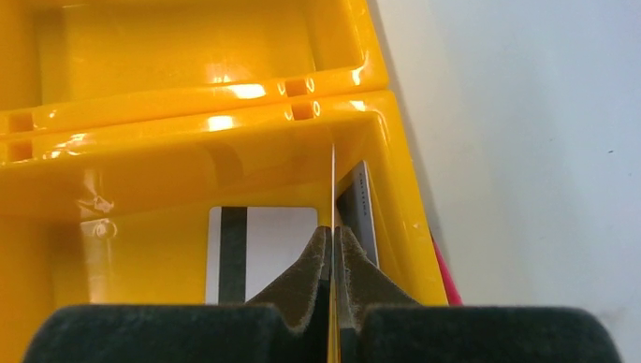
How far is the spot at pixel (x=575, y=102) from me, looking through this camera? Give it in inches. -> 6 in
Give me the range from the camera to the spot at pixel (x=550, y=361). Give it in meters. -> 0.03 m
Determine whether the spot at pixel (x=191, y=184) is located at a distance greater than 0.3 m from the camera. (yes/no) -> no
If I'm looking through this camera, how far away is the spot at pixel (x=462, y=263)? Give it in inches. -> 7 in
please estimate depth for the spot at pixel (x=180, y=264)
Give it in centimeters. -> 20 cm
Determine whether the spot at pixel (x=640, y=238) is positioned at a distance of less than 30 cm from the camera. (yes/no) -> yes
